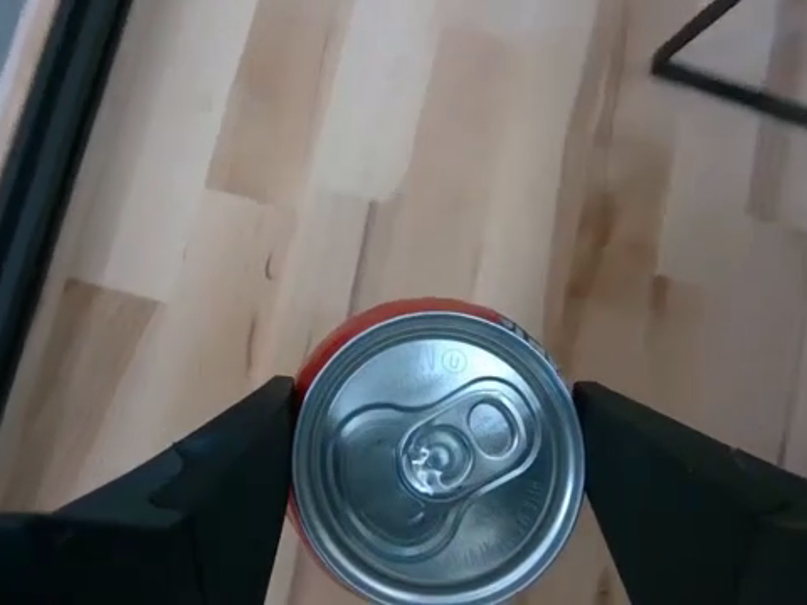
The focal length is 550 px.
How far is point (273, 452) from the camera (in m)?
0.086
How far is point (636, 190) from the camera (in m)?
0.264
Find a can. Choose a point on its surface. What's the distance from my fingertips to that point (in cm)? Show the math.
Where the fingertips would meet: pixel (437, 402), depth ≈ 11.0 cm
Can: pixel (439, 444), depth ≈ 9.4 cm
Ahead = object depth − fingertip depth = 9.4 − 11.0 = -1.6 cm
Right of the fingertips ≈ -0.1 cm
Down from the fingertips ≈ 0.5 cm
Total distance = √(ahead² + right² + down²) = √((-1.6)² + (-0.1)² + 0.5²) = 1.7 cm
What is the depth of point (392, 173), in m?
0.248
